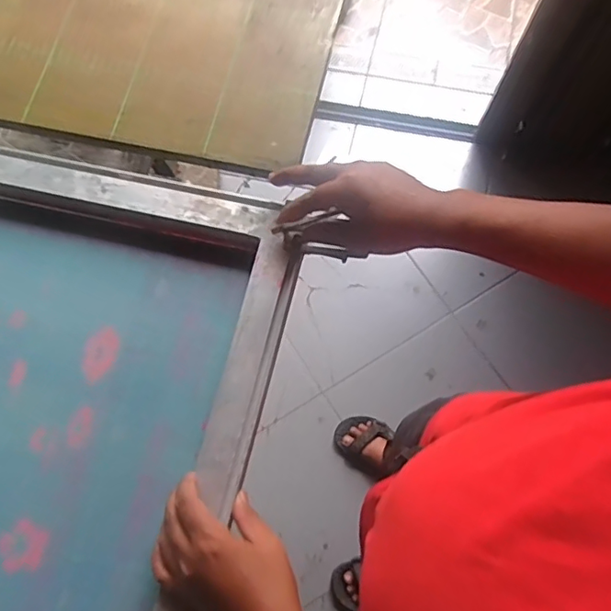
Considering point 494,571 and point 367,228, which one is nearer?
point 494,571

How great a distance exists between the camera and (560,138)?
1.669m

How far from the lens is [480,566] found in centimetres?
27.2

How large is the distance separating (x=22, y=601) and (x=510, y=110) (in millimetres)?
1565

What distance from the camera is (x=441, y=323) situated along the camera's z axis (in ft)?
4.963

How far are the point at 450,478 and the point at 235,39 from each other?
520 mm

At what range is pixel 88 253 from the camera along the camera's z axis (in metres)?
0.546

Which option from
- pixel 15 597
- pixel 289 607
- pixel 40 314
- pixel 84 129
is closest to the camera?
pixel 289 607

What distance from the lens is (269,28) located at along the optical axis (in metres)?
0.638

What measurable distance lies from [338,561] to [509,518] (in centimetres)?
110.6

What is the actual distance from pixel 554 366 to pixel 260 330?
48.13 inches

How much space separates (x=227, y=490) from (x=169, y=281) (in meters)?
0.204

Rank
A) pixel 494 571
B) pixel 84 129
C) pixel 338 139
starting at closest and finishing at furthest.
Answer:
pixel 494 571, pixel 84 129, pixel 338 139

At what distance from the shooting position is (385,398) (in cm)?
139.6

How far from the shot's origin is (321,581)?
125.1cm

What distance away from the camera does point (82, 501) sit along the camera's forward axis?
474 millimetres

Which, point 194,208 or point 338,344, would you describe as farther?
point 338,344

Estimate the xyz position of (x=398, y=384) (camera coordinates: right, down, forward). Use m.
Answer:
(0.231, 0.202, 1.406)

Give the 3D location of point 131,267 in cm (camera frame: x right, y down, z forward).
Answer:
(-16.9, -3.5, 54.0)

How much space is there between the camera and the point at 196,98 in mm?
606

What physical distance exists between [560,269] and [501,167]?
1354mm

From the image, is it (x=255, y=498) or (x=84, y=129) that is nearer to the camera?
(x=84, y=129)

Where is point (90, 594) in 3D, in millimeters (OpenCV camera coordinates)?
(-178, 240, 444)
